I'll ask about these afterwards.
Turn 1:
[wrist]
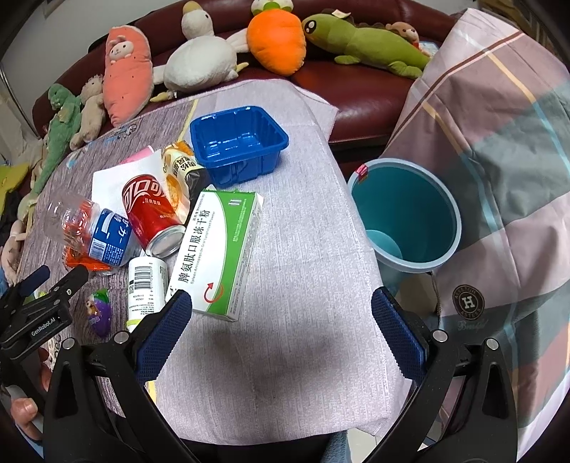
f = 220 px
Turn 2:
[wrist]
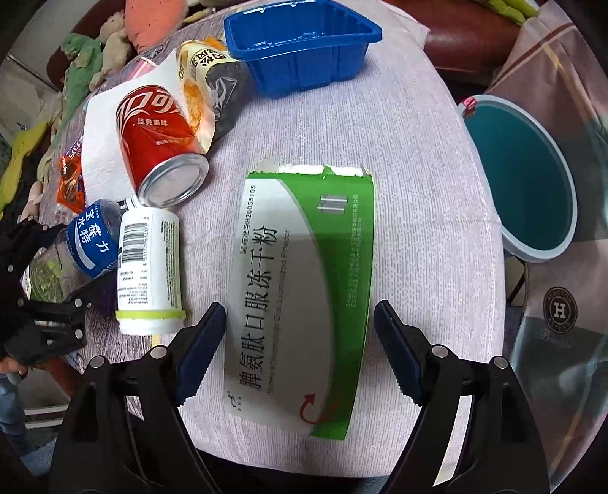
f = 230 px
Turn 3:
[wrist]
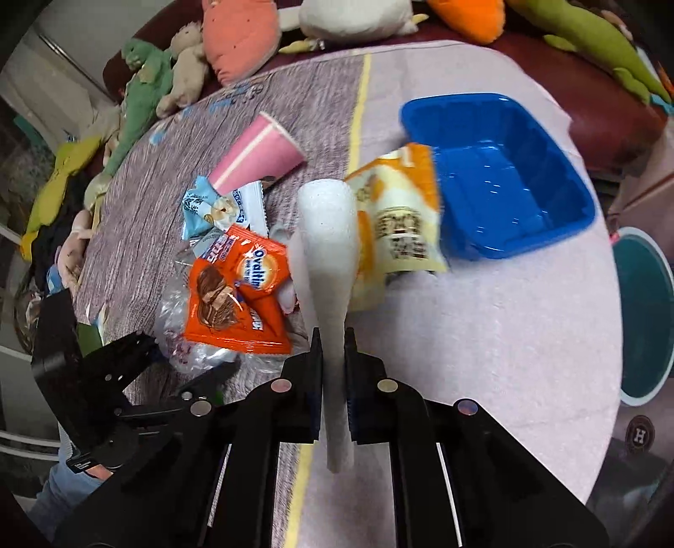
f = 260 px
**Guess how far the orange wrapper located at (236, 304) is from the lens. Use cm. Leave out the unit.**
16.3

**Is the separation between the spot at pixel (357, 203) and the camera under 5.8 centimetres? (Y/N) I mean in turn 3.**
N

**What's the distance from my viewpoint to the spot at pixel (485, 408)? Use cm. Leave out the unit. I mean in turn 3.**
13.6

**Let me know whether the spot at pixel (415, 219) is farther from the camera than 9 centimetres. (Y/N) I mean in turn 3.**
Y

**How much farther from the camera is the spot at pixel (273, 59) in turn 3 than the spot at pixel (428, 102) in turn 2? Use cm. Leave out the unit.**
39.5

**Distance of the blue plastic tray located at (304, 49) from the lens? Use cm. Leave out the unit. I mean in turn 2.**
12.0

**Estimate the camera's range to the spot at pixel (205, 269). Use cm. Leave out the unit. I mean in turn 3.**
16.8

